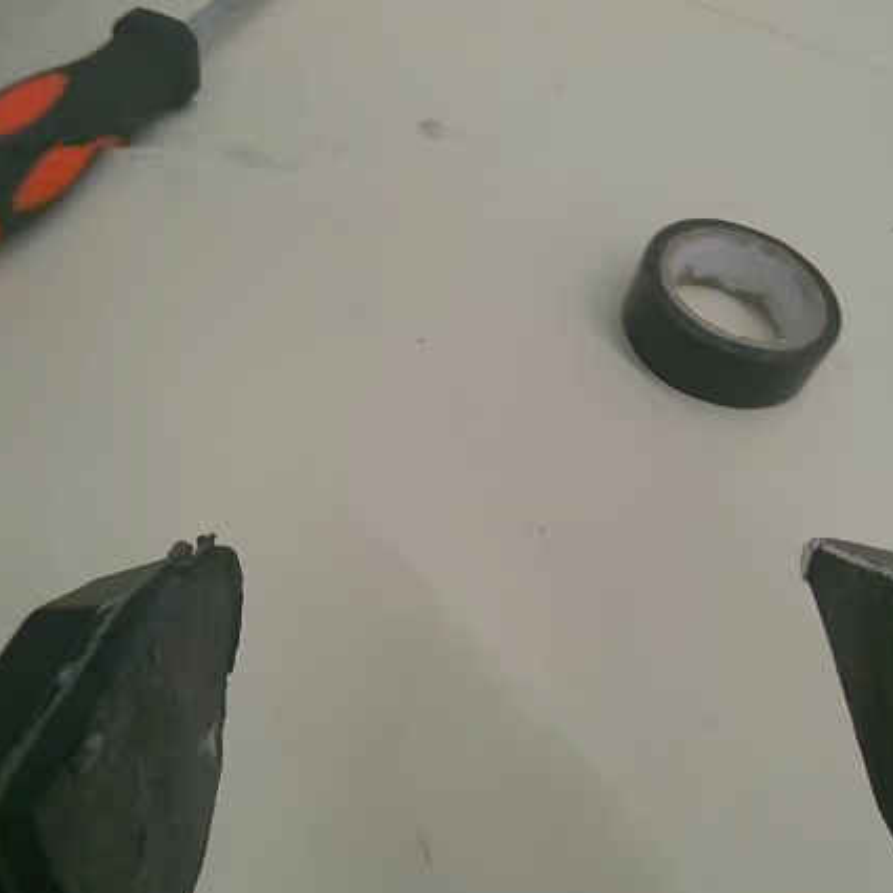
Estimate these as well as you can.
**Question:** Where would you grab the black tape roll, its left or right side, to pull it out toward the nearest side edge of the image?
A) left
B) right
**Answer:** B) right

**Question:** Pushing the black tape roll from its left side in the image, would it travel toward the middle or the edge of the photo?
A) the edge
B) the middle
**Answer:** A) the edge

